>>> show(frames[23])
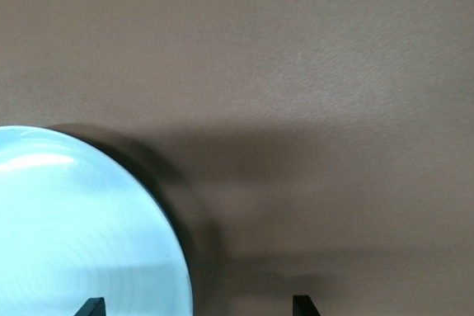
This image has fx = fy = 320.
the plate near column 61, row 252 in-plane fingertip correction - left 89mm, up 14mm
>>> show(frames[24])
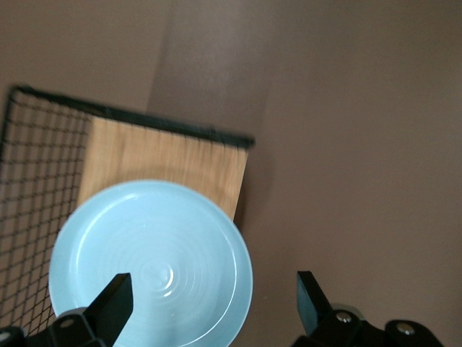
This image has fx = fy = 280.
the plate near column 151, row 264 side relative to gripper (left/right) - left
